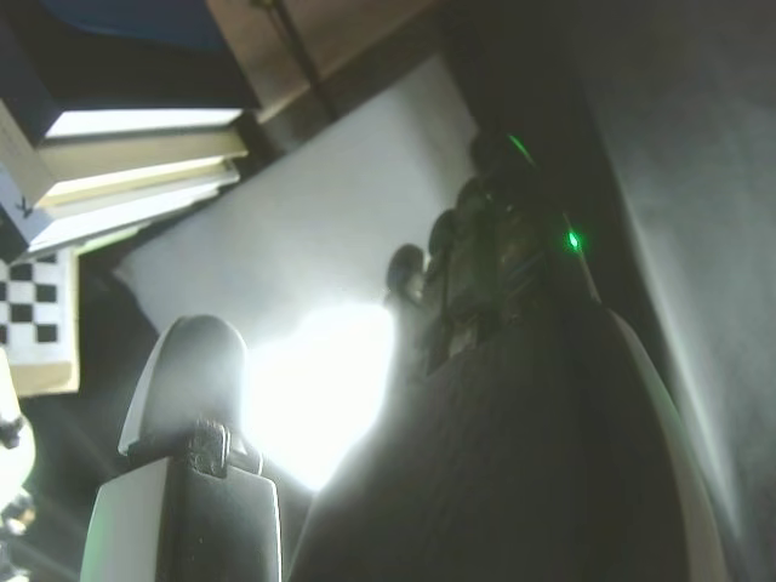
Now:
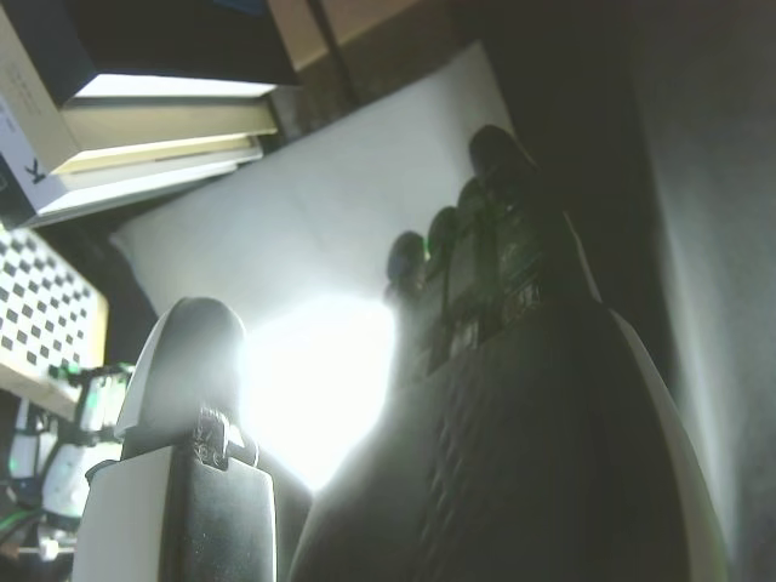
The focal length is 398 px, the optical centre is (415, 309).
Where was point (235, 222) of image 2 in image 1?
[227, 245]
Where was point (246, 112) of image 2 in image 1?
[216, 138]
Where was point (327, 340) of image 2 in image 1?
[324, 350]
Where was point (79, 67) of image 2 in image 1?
[45, 106]
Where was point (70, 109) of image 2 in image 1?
[46, 148]
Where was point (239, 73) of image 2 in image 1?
[201, 102]
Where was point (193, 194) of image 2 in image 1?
[184, 223]
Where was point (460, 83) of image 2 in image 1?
[421, 91]
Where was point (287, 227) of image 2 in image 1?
[275, 245]
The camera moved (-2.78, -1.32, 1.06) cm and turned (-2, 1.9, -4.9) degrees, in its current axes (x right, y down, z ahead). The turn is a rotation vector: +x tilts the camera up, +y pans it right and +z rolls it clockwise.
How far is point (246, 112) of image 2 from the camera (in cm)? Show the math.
In image 1: (216, 138)
Lens distortion: small
Corrected for the turn = (216, 138) rotated by (2, -1.9, 4.9) degrees = (212, 101)
Parallax in x = 212 - 246 = -34 px
Pixels from centre = 212 - 415 = -203 px
Depth = (focal length * move right - pixels from centre * move ahead) / parallax = (398 * (-2.78) - (-203) * 1.06) / (-34) = (-1106.44 - (-215.18)) / (-34) = -891.26 / (-34) = 26.2 cm
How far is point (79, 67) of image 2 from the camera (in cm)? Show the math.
In image 1: (45, 106)
Lens distortion: too large to triangulate
Depth ~ 15.3 cm
